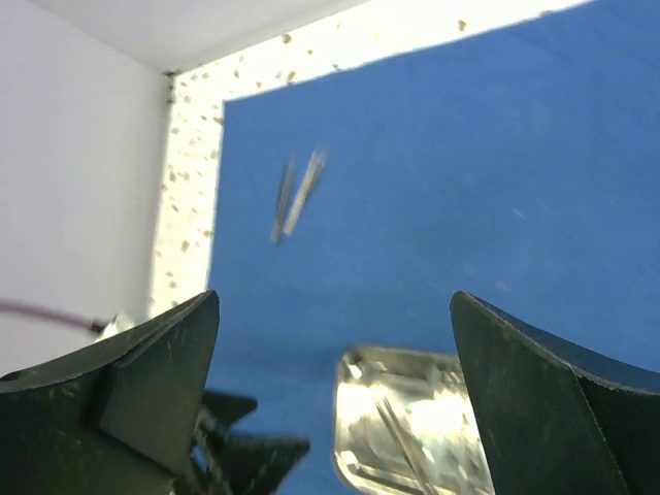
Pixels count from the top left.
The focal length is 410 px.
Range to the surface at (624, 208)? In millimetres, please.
I'd say 360 mm.
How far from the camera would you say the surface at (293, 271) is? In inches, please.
The camera is 21.8 in from the surface at (293, 271).
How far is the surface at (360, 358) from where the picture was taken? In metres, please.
Depth: 0.482 m.
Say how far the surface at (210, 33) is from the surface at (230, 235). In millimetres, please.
Best guess: 342 mm.
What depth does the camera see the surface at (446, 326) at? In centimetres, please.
Roughly 43.0 cm from the viewpoint.
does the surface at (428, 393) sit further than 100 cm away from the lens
No.
